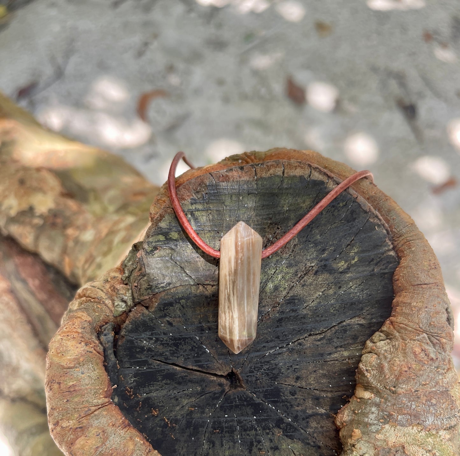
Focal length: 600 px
So how far away from us is the red-brown leather cord in this picture?
[1] 128 mm [2] 189 mm
-> 2
How far off is the red-brown leather cord at pixel 275,244 from the necklace at pixel 244,262?
-> 12 mm
So how far away from us is the necklace in this picture?
[1] 127 mm [2] 272 mm [3] 186 mm [4] 398 mm
-> 3
